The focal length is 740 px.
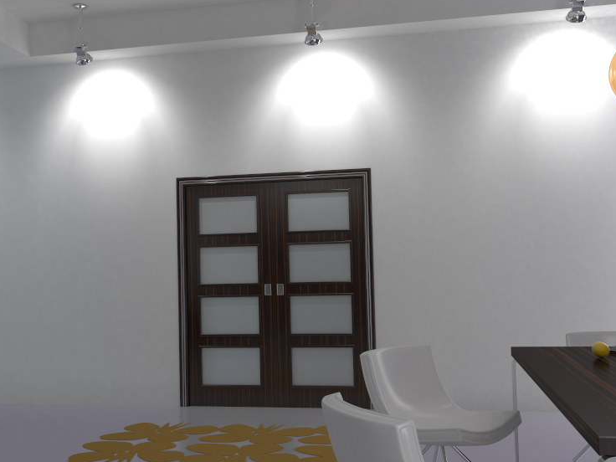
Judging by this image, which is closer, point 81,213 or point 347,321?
point 347,321

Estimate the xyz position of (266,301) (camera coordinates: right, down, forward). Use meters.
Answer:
(-0.37, 0.63, 6.55)

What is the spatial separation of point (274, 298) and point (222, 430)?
4.52ft

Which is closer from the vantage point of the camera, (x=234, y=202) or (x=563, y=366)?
(x=563, y=366)

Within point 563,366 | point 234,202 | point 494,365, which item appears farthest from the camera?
point 234,202

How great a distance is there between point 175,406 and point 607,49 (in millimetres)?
4760

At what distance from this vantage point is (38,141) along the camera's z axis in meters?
6.96

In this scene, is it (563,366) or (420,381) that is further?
(420,381)

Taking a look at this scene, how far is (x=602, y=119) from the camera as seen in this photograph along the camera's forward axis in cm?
614

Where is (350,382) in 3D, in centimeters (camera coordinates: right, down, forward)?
(36, 130, 641)

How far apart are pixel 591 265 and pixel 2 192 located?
210 inches

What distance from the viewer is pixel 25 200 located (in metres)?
6.95

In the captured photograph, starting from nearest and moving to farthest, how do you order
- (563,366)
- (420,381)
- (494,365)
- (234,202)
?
1. (563,366)
2. (420,381)
3. (494,365)
4. (234,202)

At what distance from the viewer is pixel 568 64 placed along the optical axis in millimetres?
6199

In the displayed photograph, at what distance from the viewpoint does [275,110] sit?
659 centimetres

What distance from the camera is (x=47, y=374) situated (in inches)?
269

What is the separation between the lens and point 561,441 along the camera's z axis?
5075 mm

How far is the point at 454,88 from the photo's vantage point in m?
6.34

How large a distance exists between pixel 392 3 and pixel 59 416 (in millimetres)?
4454

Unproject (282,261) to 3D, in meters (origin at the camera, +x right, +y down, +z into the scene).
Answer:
(-0.23, 0.27, 6.54)

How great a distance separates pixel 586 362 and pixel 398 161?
11.3 ft

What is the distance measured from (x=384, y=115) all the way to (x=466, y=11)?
3.49 ft

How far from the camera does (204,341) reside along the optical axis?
662 centimetres
